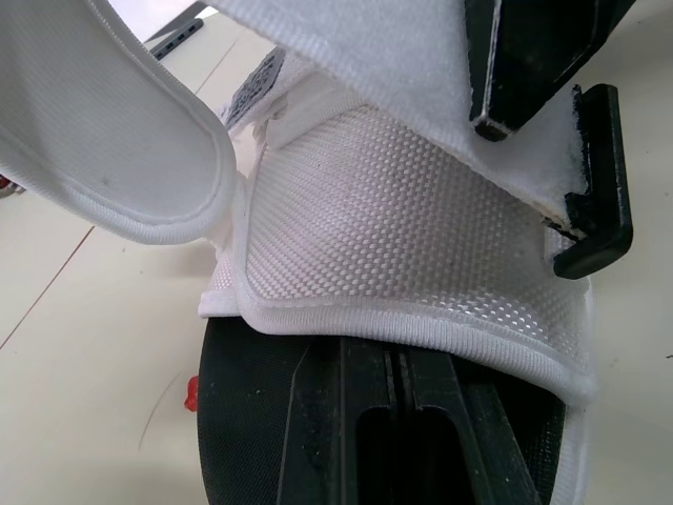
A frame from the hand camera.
the point at [130, 199] behind the point at [326, 384] (depth) = 29 mm
closer to camera (the point at [270, 295] vs the point at [460, 388]) = the point at [460, 388]
camera-to-point at [617, 137] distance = 70 mm
